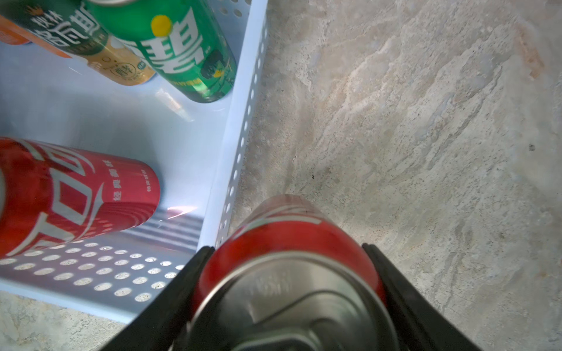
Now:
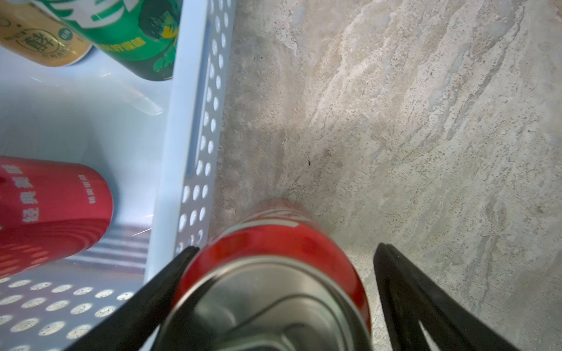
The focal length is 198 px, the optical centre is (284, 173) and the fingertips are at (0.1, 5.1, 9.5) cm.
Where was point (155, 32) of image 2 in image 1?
[209, 74]
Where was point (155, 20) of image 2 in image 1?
[211, 66]
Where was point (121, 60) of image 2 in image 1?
[179, 89]
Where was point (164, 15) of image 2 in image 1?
[217, 63]
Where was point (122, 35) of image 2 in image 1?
[188, 77]
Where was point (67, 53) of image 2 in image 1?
[139, 77]
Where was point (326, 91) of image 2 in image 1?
[331, 121]
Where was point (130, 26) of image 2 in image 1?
[195, 72]
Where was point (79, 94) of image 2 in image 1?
[141, 106]
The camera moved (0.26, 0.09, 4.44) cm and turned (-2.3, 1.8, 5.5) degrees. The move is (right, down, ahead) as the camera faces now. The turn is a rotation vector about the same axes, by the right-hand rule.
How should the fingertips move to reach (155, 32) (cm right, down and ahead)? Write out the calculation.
In image 1: (209, 74)
Lens distortion: small
Without the rotation = (209, 74) rotated by (2.3, -1.8, -5.5) degrees = (190, 71)
Parallax in y = 71 − 32 = 39 px
Pixels from centre = 71 − 173 = -102 px
Depth = (focal length × move down − pixels from centre × move ahead) / parallax = (198 × 0.09 − (-102) × 4.44) / 39 = (17.82 − (-452.88)) / 39 = 470.7 / 39 = 12.1 cm
Right of the camera ≈ -8.0 cm
Down from the camera ≈ -8.1 cm
Offset = (right, down, depth) − fingertips = (-8.0, -8.1, 12.1) − (0.1, 5.1, 9.5) = (-8.1, -13.2, 2.6) cm
Is that point where the fingertips would close? no
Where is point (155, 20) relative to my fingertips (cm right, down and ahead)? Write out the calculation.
In image 1: (211, 66)
Lens distortion: small
Without the rotation = (211, 66) rotated by (2.3, -1.8, -5.5) degrees = (191, 62)
Parallax in y = 62 − 20 = 42 px
Pixels from centre = 62 − 173 = -111 px
Depth = (focal length × move down − pixels from centre × move ahead) / parallax = (198 × 0.09 − (-111) × 4.44) / 42 = (17.82 − (-492.84)) / 42 = 510.66 / 42 = 12.2 cm
Right of the camera ≈ -8.0 cm
Down from the camera ≈ -8.9 cm
Offset = (right, down, depth) − fingertips = (-8.0, -8.9, 12.2) − (0.1, 5.1, 9.5) = (-8.1, -14.0, 2.7) cm
Is that point where the fingertips would close? no
